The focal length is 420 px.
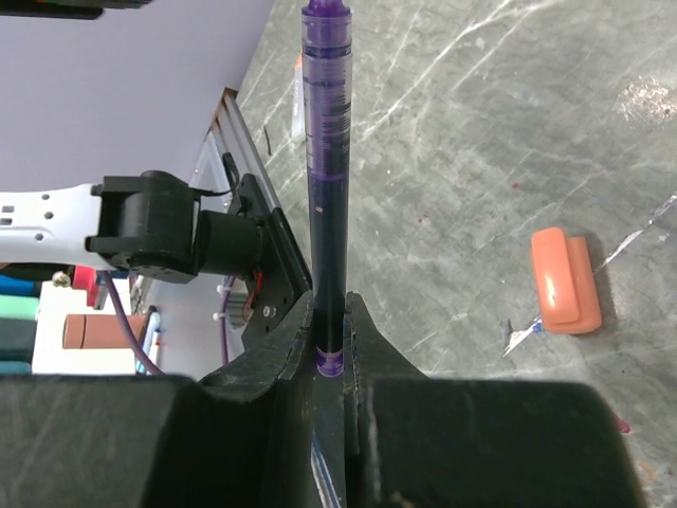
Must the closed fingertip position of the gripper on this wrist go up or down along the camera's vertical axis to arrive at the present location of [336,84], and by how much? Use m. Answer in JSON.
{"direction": "up", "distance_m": 0.051}

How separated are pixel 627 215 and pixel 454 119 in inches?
4.68

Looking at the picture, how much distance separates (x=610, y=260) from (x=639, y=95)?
0.236ft

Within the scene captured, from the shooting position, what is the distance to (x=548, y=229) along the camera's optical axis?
7.14 inches

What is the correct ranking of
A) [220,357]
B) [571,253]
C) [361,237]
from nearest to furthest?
[571,253] → [361,237] → [220,357]

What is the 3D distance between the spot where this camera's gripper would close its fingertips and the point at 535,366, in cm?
11.2

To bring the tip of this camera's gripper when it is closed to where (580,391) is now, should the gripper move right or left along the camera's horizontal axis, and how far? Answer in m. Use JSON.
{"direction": "right", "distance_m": 0.025}

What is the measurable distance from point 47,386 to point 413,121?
0.921 feet

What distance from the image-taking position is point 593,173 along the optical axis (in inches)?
7.35

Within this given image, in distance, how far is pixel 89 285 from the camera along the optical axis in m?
1.233

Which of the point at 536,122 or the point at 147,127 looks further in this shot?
the point at 147,127

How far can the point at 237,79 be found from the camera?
23.69 inches

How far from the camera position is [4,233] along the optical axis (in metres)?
0.323

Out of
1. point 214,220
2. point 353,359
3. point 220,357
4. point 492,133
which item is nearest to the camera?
point 353,359

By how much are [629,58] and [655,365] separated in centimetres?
13.1

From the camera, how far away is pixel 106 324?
29.41 inches

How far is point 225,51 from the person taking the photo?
1.860 feet

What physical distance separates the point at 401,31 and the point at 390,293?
195 mm

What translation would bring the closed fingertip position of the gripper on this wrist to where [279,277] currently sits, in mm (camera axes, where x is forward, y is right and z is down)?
(237, -57, 6)

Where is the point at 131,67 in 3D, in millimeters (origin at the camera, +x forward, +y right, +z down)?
(538, -281, -241)

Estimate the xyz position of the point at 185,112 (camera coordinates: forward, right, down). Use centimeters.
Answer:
(60.6, -23.6, -20.4)

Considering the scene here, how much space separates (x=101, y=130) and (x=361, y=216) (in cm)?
45.9

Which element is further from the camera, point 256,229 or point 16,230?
point 256,229

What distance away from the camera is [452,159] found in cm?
25.4

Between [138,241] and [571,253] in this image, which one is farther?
[138,241]

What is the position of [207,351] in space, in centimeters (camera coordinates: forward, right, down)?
(52.9, -17.7, 12.8)

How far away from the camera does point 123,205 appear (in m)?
0.341
